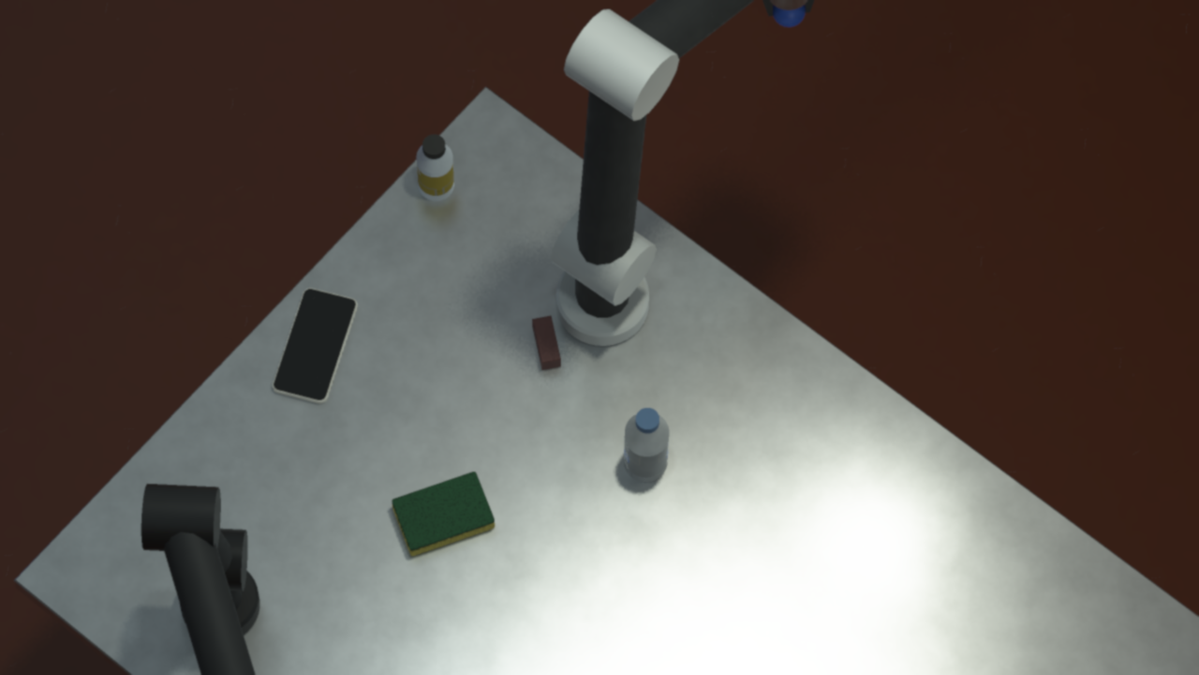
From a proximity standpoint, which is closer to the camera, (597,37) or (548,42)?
(597,37)

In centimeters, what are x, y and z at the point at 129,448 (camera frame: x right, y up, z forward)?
(-68.5, -16.2, 615.4)

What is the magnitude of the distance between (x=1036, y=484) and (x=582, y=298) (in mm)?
999

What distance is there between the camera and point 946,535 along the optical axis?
17.637ft

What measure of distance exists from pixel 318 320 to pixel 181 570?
76.8 centimetres

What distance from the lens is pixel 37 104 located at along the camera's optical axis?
6.39 metres

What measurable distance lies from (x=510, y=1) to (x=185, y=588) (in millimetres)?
1903

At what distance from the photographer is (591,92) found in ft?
16.39

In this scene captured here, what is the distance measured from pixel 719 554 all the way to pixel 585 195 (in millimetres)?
508

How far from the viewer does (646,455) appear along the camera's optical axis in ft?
17.47

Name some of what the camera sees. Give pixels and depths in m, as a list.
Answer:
- sponge [443, 513]: 5.356 m
- phone [315, 346]: 5.470 m

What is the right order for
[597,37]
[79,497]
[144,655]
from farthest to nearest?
[79,497] → [144,655] → [597,37]

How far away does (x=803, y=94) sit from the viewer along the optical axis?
6409 millimetres

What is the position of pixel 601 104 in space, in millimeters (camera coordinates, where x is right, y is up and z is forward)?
(3, 275, 4987)

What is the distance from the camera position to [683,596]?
5.34m

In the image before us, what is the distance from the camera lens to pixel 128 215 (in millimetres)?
6313

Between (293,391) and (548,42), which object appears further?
(548,42)

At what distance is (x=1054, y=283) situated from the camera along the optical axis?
20.600ft
